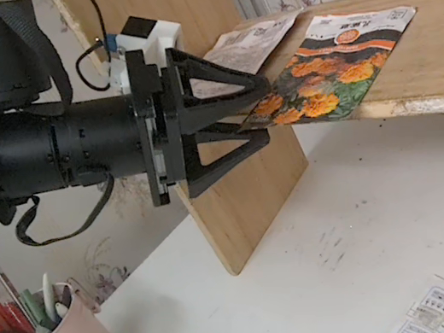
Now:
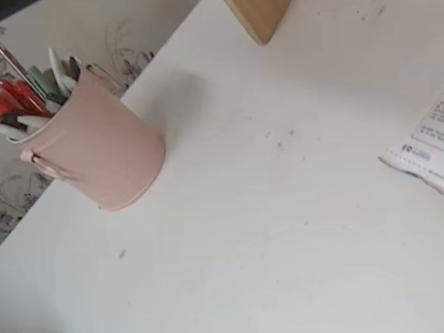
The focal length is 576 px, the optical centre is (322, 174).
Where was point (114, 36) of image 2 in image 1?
[94, 252]
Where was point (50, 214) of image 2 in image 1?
out of view
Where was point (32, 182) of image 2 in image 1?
out of view
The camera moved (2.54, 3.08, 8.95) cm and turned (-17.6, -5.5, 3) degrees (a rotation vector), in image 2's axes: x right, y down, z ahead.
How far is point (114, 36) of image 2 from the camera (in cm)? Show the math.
Same point in image 1: (94, 252)
Lens distortion: small, but non-square pixels can throw off triangulation
Estimated depth ≈ 75.1 cm
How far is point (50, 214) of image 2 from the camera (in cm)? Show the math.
Same point in image 1: out of view, so can't triangulate
Estimated depth ≈ 63.8 cm
